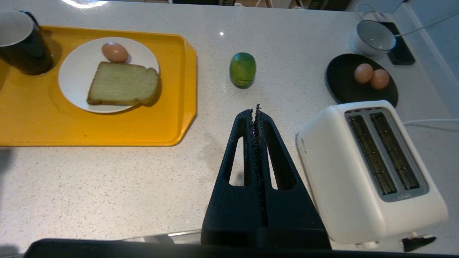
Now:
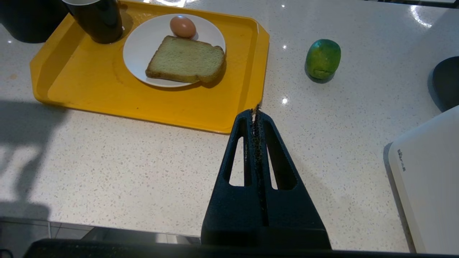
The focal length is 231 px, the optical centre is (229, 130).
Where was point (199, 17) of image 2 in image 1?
[129, 39]
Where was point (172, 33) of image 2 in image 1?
[105, 59]
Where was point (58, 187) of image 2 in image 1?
[21, 222]
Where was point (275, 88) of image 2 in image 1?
[207, 98]
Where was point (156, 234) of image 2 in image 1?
[124, 240]
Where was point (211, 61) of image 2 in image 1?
[147, 83]
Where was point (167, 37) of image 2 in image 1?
[101, 64]
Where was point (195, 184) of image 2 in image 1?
[151, 193]
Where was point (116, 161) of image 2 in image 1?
[75, 187]
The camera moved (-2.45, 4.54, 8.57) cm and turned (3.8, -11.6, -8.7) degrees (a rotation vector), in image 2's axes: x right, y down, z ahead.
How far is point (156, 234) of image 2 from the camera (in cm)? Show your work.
Match in image 1: (124, 240)
Lens distortion: small
With the camera's turn undone = (124, 240) rotated by (-3.8, 11.6, 8.7) degrees = (158, 237)
Shift in y = 237 - 234 = 3 px, too small to triangulate
Estimated depth ~ 32.3 cm
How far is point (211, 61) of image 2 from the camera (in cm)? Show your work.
Match in image 1: (147, 83)
Lens distortion: small
With the camera's turn undone = (147, 83) rotated by (-3.8, 11.6, 8.7) degrees = (204, 93)
Shift in y = 93 - 61 = 32 px
Pixels from centre = 93 - 130 = -37 px
Depth = (focal length * move down - pixels from centre * move ahead) / shift = (231 * 4.54 - (-37) * 8.57) / 32 = (1048.74 - (-317.09)) / 32 = 1365.83 / 32 = 42.7 cm
